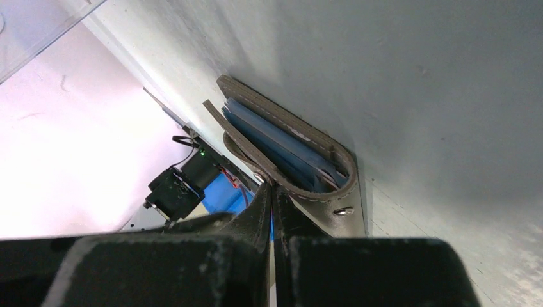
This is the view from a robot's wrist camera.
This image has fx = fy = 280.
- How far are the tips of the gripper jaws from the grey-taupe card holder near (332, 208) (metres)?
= 0.060
